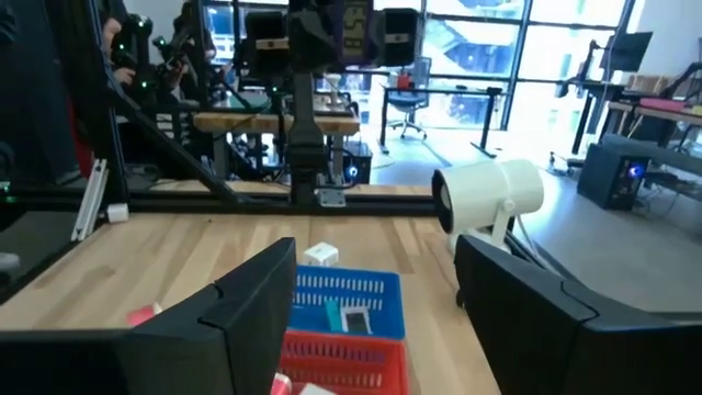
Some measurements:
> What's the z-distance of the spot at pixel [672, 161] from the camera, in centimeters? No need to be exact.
268 cm
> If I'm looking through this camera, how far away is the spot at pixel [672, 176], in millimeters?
2790 mm
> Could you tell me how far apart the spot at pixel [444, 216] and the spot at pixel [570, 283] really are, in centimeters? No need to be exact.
54 cm
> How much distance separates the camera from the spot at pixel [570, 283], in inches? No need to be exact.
3 in
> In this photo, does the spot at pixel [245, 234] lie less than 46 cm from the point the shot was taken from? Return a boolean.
false
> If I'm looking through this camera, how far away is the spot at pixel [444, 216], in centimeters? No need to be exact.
60 cm
